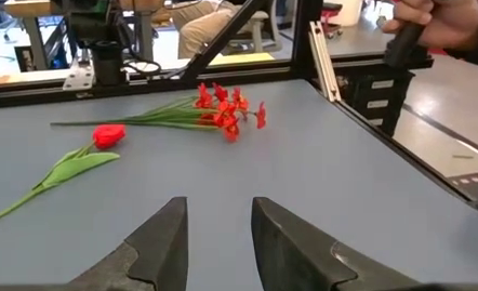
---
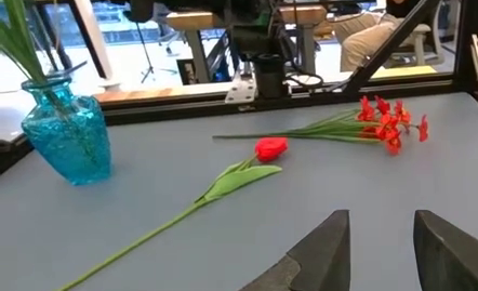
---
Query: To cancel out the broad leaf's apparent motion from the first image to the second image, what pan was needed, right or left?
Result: right
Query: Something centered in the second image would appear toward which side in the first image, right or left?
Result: left
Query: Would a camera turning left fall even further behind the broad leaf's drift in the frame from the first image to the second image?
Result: yes
